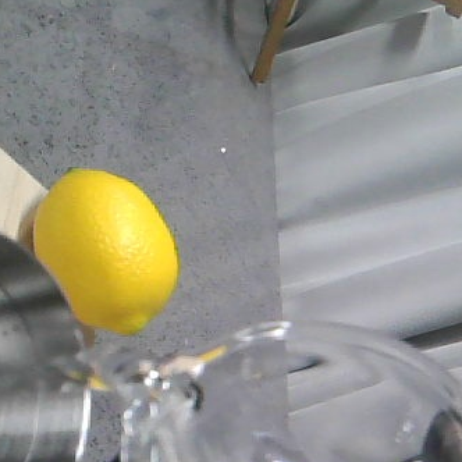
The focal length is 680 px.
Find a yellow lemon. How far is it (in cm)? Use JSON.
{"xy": [103, 241], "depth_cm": 32.0}
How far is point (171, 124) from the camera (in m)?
0.593
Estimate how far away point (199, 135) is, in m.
0.645
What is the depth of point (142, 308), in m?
0.338
